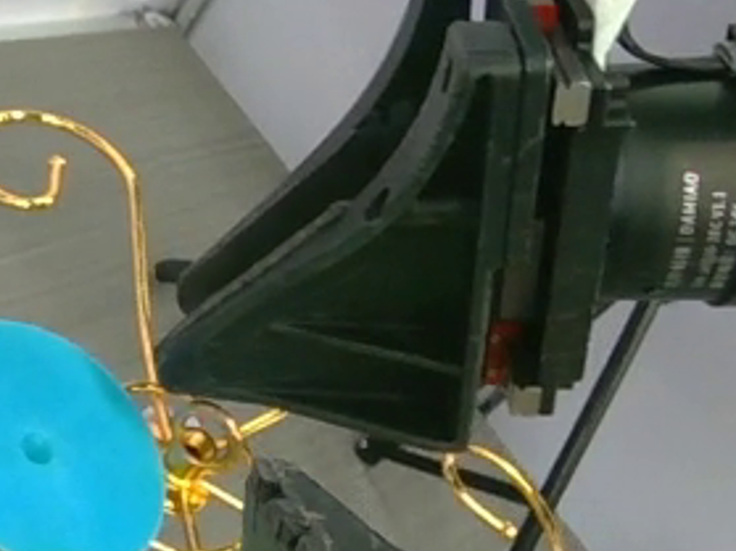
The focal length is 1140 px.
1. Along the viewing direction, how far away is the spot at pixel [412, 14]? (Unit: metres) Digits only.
0.297
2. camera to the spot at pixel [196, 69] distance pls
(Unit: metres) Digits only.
1.055
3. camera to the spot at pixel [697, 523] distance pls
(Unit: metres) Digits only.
0.956
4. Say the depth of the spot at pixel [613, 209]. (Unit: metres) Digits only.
0.272
